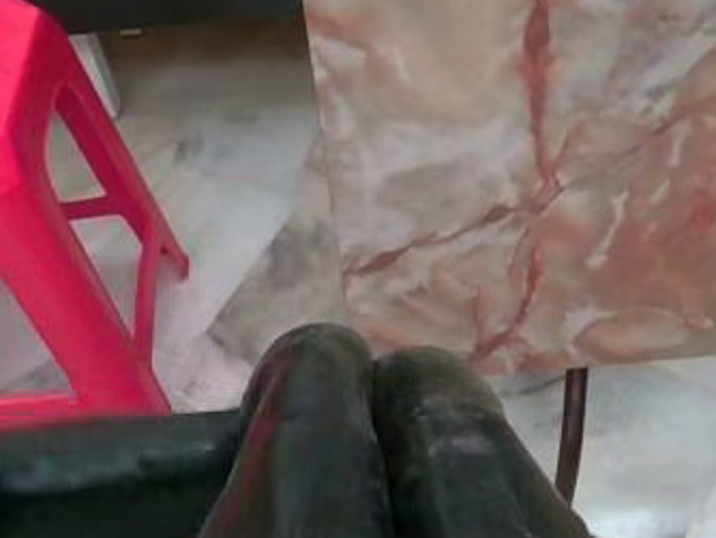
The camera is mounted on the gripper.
- How far apart are pixel (258, 245) and pixel (702, 296) in real space, point to point?
(1) 45cm
(2) 65cm
(3) 22cm
(4) 32cm
- 2
- Camera-to-pixel (515, 303) range?
(1) 46cm
(2) 69cm
- 2
- Report the depth value at pixel (524, 262).
(1) 67cm
(2) 45cm
- 1
- How far is it from pixel (515, 303) over to pixel (7, 386)?
(1) 71cm
(2) 141cm
(3) 18cm
(4) 36cm
- 1
